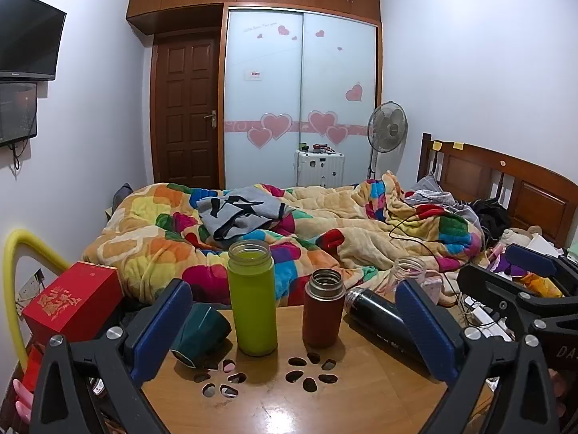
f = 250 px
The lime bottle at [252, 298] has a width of 6 centimetres.
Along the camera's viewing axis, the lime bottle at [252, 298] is 30 centimetres out.
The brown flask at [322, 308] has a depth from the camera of 33 centimetres.
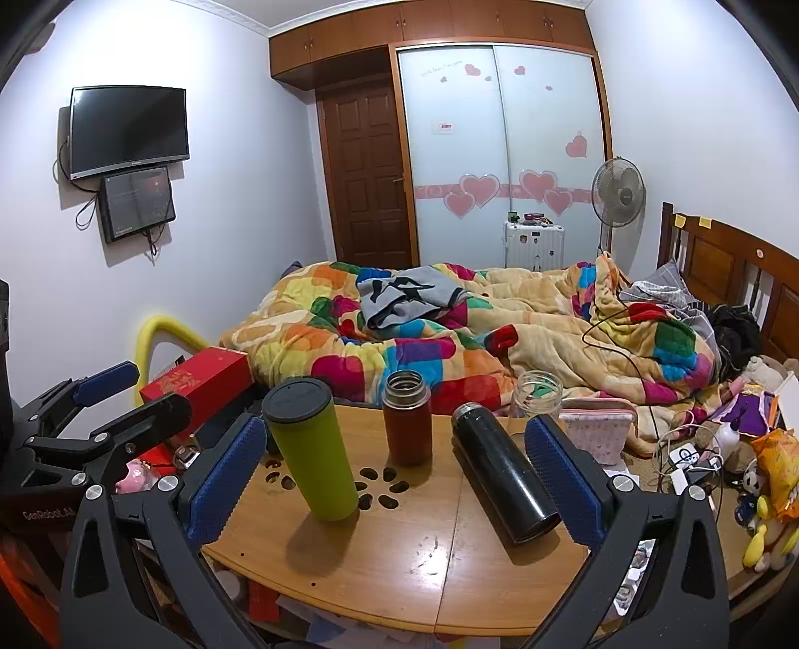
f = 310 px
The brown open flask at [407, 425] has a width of 6 centimetres.
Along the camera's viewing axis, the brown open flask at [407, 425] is 36 centimetres out.
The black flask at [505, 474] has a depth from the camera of 31 centimetres.
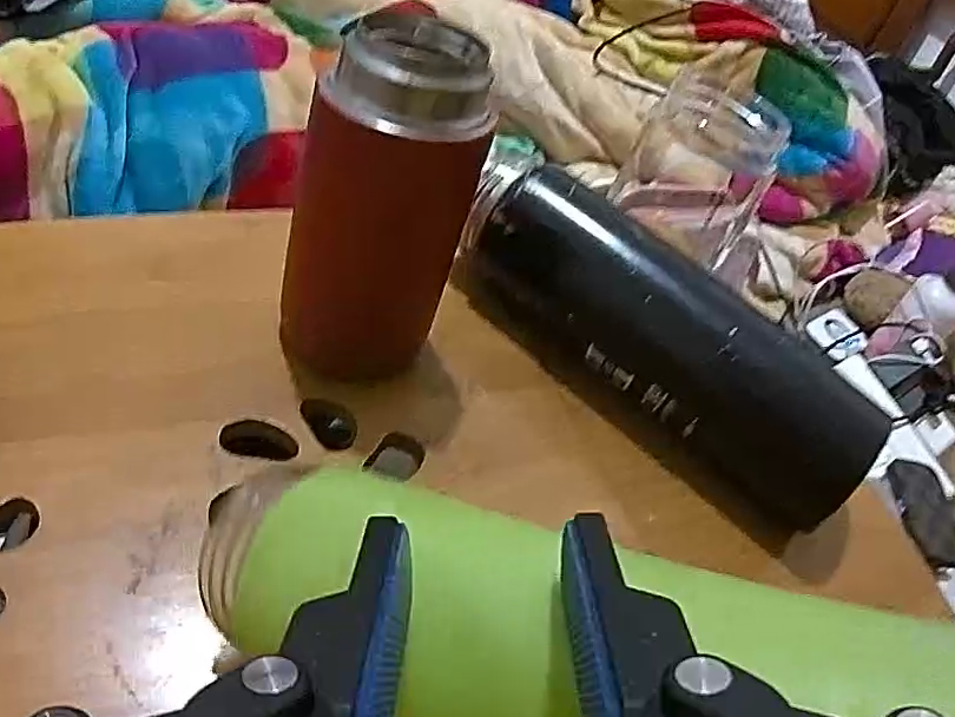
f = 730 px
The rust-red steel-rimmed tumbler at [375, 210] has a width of 6 centimetres.
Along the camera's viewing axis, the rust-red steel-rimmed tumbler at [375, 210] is 22 centimetres out.
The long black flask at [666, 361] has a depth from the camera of 29 centimetres.
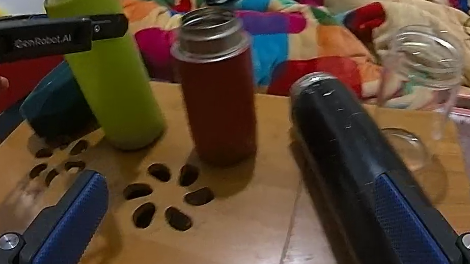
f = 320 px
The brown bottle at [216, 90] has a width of 6 centimetres.
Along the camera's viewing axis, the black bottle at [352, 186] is 19 centimetres out.
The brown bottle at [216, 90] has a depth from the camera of 23 centimetres.
